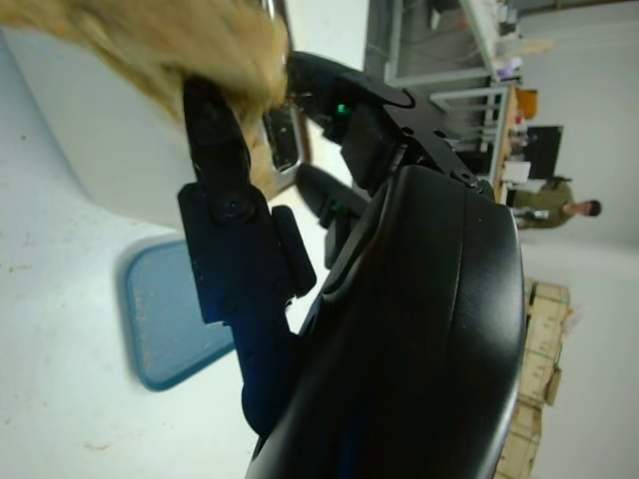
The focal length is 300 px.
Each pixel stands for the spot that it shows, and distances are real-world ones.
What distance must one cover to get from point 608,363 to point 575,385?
0.347 metres

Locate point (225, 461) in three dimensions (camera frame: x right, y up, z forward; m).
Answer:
(-0.125, -0.342, 0.446)

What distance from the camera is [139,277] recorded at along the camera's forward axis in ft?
0.978

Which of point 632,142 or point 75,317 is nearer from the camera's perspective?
point 75,317

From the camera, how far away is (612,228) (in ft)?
10.792

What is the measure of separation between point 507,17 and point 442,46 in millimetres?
792

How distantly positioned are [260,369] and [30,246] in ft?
0.867

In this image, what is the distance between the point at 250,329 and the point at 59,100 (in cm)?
22.2

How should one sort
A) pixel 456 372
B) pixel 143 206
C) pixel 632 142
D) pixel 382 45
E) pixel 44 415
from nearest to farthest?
1. pixel 456 372
2. pixel 143 206
3. pixel 44 415
4. pixel 382 45
5. pixel 632 142

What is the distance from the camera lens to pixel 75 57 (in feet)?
0.519

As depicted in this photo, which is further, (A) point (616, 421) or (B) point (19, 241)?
(A) point (616, 421)

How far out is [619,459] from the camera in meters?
2.525

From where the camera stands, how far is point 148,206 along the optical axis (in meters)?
0.211

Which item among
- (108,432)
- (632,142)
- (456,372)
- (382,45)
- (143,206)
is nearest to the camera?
(456,372)

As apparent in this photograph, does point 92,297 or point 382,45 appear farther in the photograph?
point 382,45

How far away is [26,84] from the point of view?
8.32 inches

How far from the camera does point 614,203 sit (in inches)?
129.52

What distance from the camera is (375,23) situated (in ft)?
6.841

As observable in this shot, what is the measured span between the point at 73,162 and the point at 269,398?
0.856 ft

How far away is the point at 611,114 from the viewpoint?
3.319m

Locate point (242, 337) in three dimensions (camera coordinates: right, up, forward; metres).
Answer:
(-0.015, -0.024, 0.070)

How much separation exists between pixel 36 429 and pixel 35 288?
0.416ft

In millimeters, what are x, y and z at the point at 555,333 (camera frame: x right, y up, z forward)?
(2266, -912, 2708)
